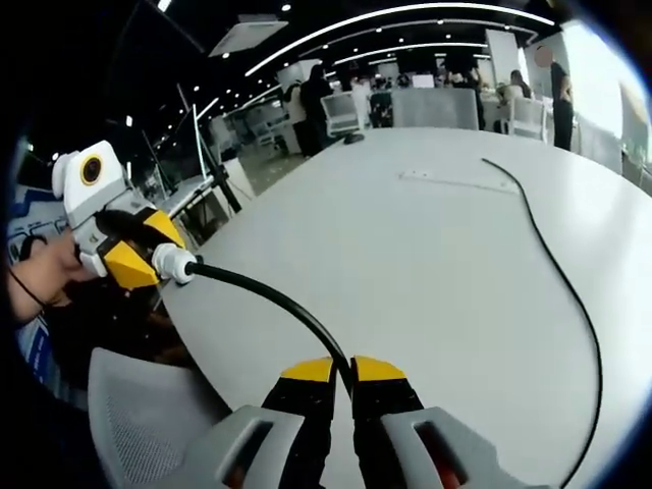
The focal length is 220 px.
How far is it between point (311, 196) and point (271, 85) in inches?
222.76

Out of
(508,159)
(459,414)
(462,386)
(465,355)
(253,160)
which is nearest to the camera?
(459,414)

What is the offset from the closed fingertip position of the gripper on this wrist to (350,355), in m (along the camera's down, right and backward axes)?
(0.054, 0.013, -0.100)

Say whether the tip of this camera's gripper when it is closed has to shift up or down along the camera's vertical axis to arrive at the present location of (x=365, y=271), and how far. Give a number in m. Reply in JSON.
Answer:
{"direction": "up", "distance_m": 0.035}

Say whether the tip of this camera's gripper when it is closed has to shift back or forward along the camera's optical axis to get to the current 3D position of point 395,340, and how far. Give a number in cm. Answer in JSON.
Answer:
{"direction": "forward", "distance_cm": 9.8}

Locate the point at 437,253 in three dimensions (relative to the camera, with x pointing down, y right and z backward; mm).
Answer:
(0, 152, -298)

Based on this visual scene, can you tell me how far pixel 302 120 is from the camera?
297.9 centimetres

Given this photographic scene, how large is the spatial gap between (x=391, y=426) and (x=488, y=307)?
23.6 cm

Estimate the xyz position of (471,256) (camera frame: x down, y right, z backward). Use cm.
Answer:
(0.4, 19.9, -27.3)

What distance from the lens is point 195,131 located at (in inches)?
17.44

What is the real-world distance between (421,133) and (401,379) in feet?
3.22

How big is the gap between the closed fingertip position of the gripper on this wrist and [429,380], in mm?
125

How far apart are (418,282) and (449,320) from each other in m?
0.07

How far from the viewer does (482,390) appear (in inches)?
5.72

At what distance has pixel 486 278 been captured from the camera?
0.780 ft

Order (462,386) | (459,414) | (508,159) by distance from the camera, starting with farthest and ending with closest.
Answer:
(508,159) → (462,386) → (459,414)

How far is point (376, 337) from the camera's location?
0.23 metres

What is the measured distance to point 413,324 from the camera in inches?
9.11

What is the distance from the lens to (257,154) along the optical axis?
14.320ft

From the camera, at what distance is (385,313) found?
10.01 inches

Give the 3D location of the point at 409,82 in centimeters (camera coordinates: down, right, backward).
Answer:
(-287.2, 122.6, -260.6)

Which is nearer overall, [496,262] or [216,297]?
[496,262]

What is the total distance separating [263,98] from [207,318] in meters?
5.42

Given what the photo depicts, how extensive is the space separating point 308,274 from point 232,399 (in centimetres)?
22.5

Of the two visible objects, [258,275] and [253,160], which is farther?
[253,160]

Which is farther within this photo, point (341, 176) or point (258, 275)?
point (341, 176)

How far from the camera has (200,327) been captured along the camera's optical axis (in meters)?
0.32
